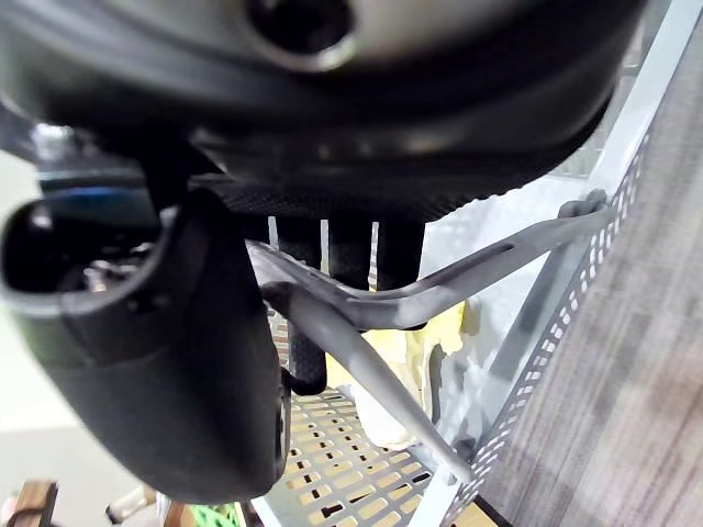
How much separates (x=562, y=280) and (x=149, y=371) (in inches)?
7.50

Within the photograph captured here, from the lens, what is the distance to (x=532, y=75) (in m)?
0.045

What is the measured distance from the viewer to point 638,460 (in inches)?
26.02

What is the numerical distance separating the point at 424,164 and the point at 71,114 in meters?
0.048

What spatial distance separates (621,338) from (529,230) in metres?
0.758

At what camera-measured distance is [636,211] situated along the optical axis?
67.0cm

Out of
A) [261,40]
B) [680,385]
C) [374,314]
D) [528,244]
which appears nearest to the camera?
[261,40]

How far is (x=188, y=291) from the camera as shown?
0.150 ft

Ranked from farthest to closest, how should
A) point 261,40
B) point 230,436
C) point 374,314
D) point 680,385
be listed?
point 680,385 > point 374,314 > point 230,436 > point 261,40

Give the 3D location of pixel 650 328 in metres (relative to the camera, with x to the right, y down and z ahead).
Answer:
(0.578, 0.120, 0.649)

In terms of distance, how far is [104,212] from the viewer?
4.3 centimetres

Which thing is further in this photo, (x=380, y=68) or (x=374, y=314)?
(x=374, y=314)

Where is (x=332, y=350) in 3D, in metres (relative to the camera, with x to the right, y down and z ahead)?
(-0.007, 0.022, 0.087)

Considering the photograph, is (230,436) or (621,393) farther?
(621,393)

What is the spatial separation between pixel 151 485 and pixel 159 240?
5.0 cm

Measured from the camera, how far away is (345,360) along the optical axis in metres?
0.088

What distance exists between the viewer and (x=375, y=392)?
103 millimetres

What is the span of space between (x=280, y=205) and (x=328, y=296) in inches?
1.10

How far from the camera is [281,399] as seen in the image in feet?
0.295

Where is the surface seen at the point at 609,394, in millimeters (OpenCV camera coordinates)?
(540, 272, 709)

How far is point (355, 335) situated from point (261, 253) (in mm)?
36

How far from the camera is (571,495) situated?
0.765 m
